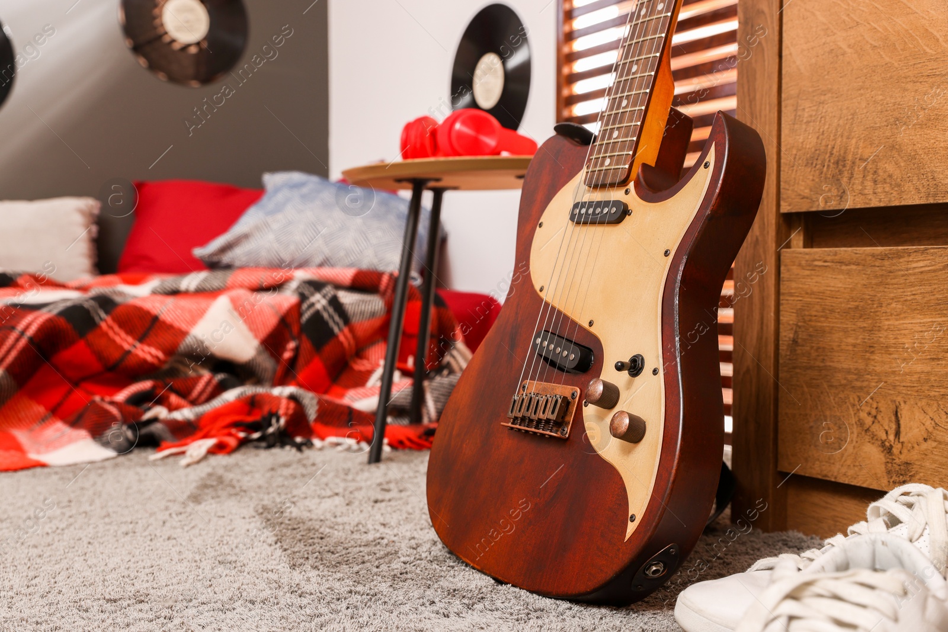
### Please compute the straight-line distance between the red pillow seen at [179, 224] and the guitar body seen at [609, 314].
Straight line: 149.9 cm.

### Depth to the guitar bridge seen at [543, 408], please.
It's roughly 81.3 cm from the lens.

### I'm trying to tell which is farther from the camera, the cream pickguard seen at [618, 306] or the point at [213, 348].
The point at [213, 348] is the more distant one.

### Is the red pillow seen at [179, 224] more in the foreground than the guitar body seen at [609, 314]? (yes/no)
No.

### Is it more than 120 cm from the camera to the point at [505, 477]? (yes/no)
No.

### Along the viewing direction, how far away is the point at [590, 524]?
The depth is 75.0 cm.

